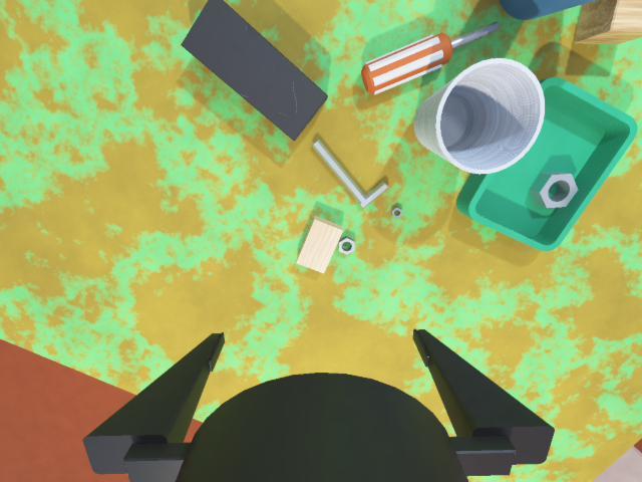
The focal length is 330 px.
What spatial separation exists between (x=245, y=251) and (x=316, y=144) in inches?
5.30

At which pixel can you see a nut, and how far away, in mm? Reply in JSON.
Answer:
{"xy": [348, 249], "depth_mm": 348}

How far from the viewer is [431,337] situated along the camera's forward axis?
0.16 m

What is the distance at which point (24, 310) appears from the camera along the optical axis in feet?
1.21

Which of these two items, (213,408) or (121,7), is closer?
(121,7)

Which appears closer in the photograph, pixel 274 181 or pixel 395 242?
pixel 274 181

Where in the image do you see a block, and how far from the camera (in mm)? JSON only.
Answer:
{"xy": [319, 244], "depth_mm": 333}

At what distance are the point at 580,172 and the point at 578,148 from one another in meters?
0.02

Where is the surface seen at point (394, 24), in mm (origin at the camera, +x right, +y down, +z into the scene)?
(64, -189, 288)

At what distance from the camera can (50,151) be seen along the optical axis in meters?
0.32

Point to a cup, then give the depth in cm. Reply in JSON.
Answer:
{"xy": [484, 116], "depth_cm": 28.5}

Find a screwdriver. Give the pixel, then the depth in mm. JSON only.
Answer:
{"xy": [416, 59], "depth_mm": 274}

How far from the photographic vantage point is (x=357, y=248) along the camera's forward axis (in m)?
0.35

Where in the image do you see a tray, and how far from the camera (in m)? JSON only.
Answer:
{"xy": [560, 147], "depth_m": 0.320}

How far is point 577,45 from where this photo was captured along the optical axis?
295mm

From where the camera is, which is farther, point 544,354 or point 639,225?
point 544,354

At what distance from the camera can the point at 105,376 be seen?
39.9 centimetres

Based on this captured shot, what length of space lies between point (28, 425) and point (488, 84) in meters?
2.19

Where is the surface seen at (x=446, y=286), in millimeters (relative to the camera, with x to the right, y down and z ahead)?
(141, 51, 369)

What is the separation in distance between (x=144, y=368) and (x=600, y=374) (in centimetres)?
56.1

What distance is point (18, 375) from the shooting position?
144.1 centimetres

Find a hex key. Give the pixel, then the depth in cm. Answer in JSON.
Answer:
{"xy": [347, 179], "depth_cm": 32.1}

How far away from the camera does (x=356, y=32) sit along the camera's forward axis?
28.9 cm
